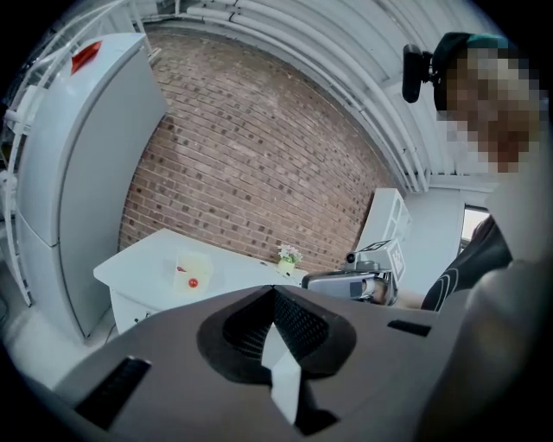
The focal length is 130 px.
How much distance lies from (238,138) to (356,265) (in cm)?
97.0

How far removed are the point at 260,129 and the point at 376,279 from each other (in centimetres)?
105.7

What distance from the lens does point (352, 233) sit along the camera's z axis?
1.355 meters

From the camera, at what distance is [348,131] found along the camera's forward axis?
3.759 feet

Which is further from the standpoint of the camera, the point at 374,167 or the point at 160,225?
the point at 374,167

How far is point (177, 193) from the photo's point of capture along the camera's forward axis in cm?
72.2

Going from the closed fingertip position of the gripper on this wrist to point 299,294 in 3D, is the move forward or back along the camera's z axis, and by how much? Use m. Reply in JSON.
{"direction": "back", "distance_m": 0.023}

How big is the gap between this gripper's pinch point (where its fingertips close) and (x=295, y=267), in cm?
110.5

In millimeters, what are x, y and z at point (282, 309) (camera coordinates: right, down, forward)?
(6, 68, 88)

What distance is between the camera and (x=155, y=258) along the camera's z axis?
0.412 meters

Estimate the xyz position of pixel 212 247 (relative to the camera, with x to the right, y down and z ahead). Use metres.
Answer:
(-0.424, 0.181, 0.813)

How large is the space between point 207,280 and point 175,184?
2.251 ft

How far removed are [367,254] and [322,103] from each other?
4.889 feet

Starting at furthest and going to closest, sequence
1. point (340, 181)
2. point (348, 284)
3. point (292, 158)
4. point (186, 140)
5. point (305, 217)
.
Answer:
point (340, 181), point (305, 217), point (292, 158), point (186, 140), point (348, 284)

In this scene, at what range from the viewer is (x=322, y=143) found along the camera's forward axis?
3.435 feet

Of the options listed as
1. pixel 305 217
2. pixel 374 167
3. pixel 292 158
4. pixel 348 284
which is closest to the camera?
pixel 348 284

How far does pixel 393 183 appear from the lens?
163.5 centimetres

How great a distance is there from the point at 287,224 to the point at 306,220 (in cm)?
18.3

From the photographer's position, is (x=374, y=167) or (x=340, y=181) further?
(x=374, y=167)

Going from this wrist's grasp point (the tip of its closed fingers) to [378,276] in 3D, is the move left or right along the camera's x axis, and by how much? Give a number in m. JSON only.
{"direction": "right", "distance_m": 0.149}

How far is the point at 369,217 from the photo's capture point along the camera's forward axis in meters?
1.313

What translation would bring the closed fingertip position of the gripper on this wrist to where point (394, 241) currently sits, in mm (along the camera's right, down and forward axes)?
(201, -17, 71)

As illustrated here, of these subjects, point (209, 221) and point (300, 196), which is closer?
point (209, 221)

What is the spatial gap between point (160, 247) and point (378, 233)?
1759 millimetres

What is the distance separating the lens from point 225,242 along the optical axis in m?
0.884

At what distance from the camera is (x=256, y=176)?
890 millimetres

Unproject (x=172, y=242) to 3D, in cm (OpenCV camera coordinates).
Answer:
(-57.0, 12.1, 60.8)
